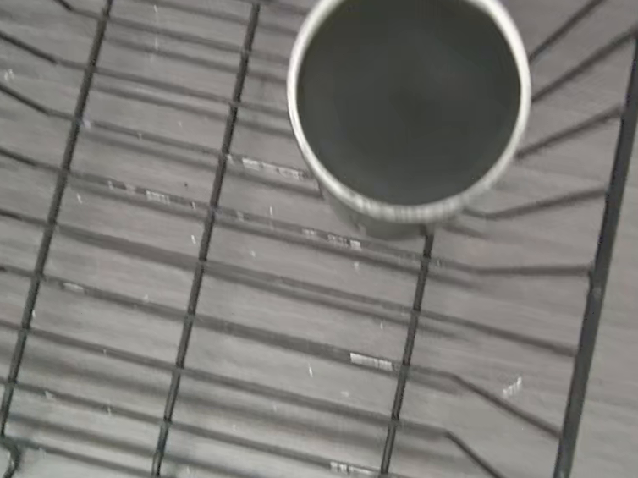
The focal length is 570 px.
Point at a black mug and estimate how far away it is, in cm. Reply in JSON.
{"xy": [407, 91], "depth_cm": 18.8}
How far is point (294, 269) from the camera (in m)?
0.300
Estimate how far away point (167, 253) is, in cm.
30.1
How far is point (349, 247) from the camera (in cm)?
30.0
